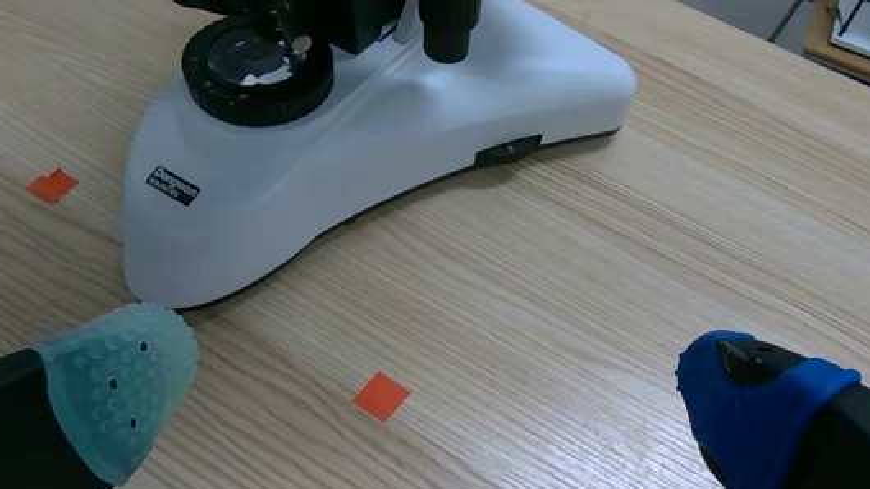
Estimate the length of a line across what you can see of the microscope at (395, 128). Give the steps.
True span ≈ 26.2 cm
Edge pixels: (138, 128), (618, 128)
Apparent span = 618 - 138 = 480 px
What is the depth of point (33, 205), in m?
0.333
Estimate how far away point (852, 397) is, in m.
0.084
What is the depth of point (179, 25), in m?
0.411
